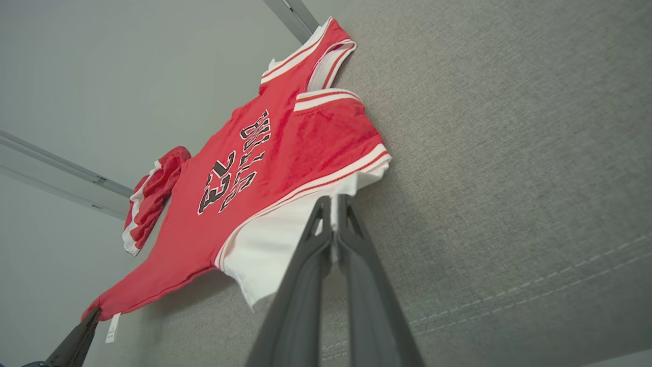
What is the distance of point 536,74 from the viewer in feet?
0.484

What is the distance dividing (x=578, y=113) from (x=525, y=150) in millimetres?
31

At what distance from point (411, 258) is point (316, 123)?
12.4 centimetres

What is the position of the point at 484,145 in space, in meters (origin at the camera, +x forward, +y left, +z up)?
(0.152, -0.098, 0.023)

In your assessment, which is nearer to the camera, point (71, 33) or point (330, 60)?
point (330, 60)

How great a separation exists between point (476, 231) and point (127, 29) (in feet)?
2.732

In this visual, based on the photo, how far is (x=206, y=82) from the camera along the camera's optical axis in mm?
728

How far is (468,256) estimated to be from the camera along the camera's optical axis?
138mm

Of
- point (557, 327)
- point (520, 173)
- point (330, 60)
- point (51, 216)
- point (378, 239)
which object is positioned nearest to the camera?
point (557, 327)

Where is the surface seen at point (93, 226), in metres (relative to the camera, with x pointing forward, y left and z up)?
(0.848, 0.806, -0.150)

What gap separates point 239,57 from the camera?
68.8cm

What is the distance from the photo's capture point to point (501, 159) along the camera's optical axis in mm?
144

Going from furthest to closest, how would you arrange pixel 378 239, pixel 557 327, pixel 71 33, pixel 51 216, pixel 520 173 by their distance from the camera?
pixel 51 216, pixel 71 33, pixel 378 239, pixel 520 173, pixel 557 327

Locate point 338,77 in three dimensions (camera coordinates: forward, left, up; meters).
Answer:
(0.279, -0.015, 0.119)

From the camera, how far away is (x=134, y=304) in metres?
0.276

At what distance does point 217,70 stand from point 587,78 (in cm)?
77.6

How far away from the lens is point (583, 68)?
13.3 centimetres

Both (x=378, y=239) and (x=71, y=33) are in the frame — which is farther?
(x=71, y=33)

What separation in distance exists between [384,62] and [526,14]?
0.110 metres

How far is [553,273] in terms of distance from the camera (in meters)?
0.114

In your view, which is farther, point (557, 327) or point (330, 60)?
point (330, 60)

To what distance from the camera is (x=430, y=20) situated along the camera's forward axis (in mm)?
224

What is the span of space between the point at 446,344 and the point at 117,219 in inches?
45.27
